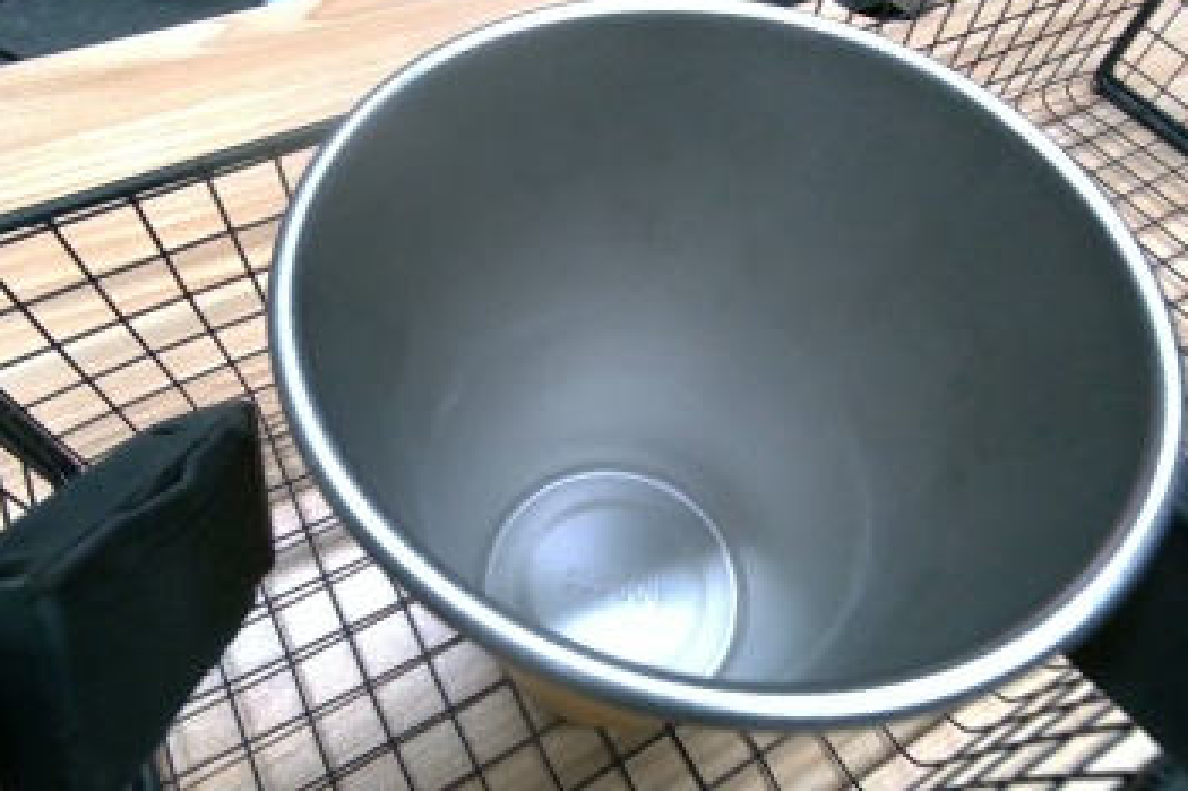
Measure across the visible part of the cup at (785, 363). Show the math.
Real span ~ 8.0 cm
Edges: (273, 363), (1179, 363)
Apparent span = 1179 - 273 = 906 px
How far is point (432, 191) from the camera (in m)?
0.095
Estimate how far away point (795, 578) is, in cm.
13.3
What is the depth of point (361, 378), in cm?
8.5
